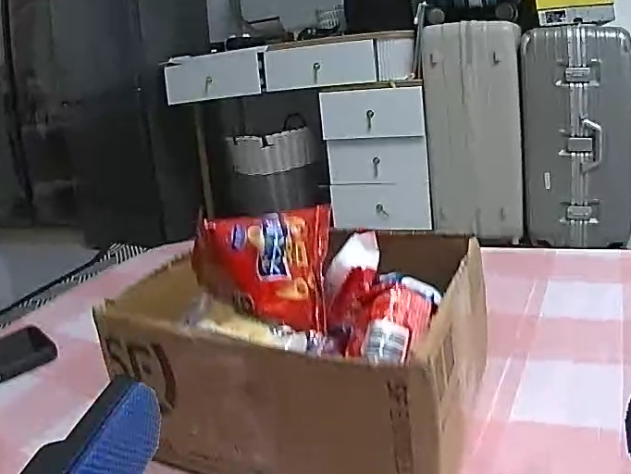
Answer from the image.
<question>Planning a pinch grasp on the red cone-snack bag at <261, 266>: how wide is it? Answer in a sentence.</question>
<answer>Side to side, the width of the red cone-snack bag at <261, 266> is about 3.5 inches.</answer>
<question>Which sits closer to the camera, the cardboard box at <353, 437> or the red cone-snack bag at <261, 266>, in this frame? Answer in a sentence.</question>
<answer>Of the cardboard box at <353, 437> and the red cone-snack bag at <261, 266>, the camera is closer to the cardboard box.</answer>
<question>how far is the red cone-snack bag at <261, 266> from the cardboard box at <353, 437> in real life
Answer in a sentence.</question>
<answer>The estimated distance from the red cone-snack bag at <261, 266> to the cardboard box at <353, 437> is 5.3 inches.</answer>
